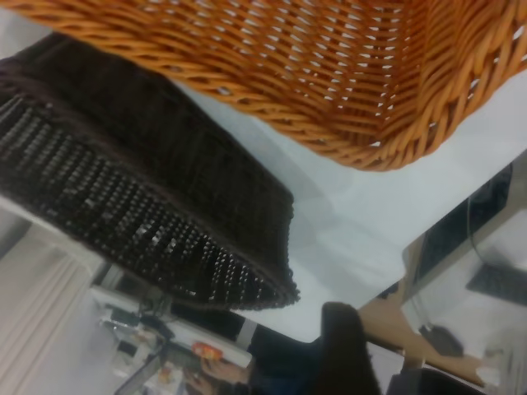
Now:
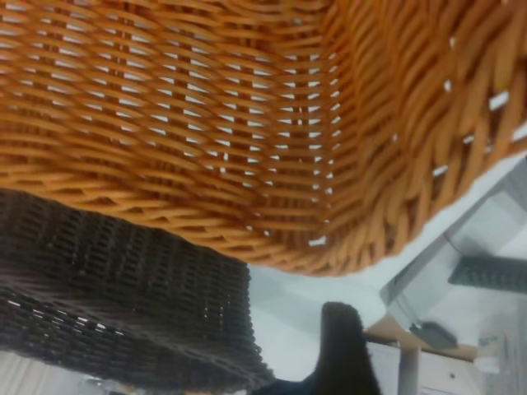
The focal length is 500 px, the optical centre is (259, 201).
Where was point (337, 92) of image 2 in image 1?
[409, 37]
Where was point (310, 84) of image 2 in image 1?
[390, 30]
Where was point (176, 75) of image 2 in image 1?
[290, 7]
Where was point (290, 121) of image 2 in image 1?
[369, 56]
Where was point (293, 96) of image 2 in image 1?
[375, 38]
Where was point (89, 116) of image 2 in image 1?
[222, 27]
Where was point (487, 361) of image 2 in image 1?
[489, 372]
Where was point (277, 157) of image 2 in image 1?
[355, 80]
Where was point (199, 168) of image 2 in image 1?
[295, 79]
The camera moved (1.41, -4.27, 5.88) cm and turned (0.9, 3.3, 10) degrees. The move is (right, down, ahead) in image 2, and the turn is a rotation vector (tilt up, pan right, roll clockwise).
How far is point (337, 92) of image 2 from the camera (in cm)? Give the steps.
Same point in image 1: (409, 37)
Lens distortion: small
Corrected for the turn = (409, 37) rotated by (-0.9, -3.3, -10) degrees = (348, 27)
Shift in y = 27 - 92 = -65 px
Pixels from centre = 27 - 201 = -174 px
Depth = (focal length × move down - pixels from centre × move ahead) / shift = (500 × (-4.27) - (-174) × 5.88) / (-65) = (-2135 - (-1023.12)) / (-65) = -1111.88 / (-65) = 17.1 cm
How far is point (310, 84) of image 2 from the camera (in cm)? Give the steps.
Same point in image 1: (390, 30)
Lens distortion: small
Corrected for the turn = (390, 30) rotated by (-0.9, -3.3, -10) degrees = (329, 23)
Shift in y = 23 - 84 = -61 px
Pixels from centre = 23 - 201 = -178 px
Depth = (focal length × move down - pixels from centre × move ahead) / shift = (500 × (-4.27) - (-178) × 5.88) / (-61) = (-2135 - (-1046.64)) / (-61) = -1088.36 / (-61) = 17.8 cm
